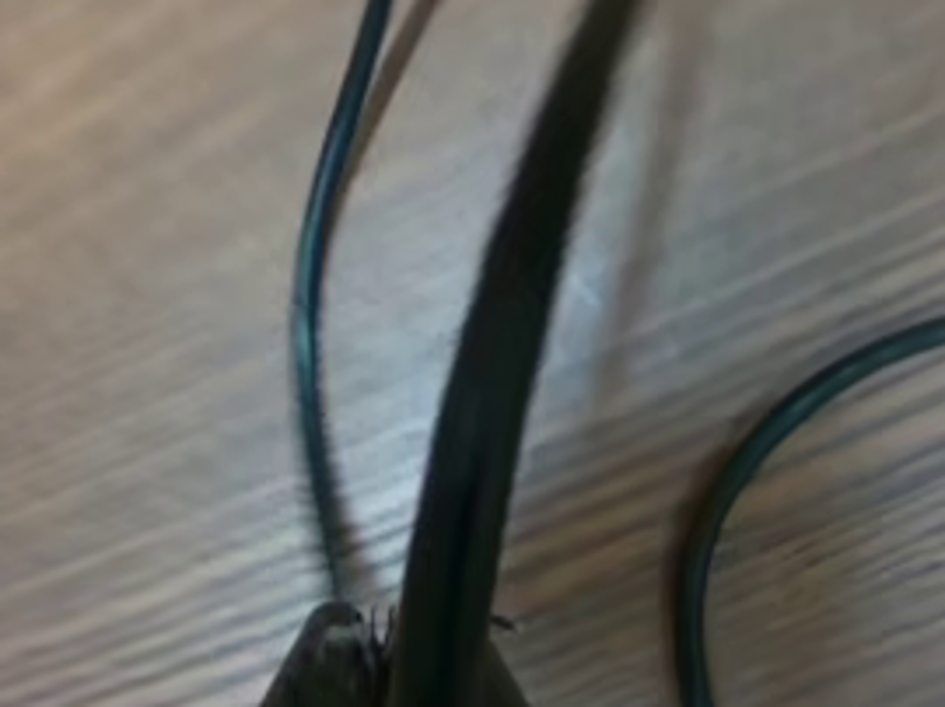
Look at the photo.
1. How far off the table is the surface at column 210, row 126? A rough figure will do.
0 centimeters
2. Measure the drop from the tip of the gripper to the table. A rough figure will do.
12 centimeters
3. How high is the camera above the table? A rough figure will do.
21 centimeters
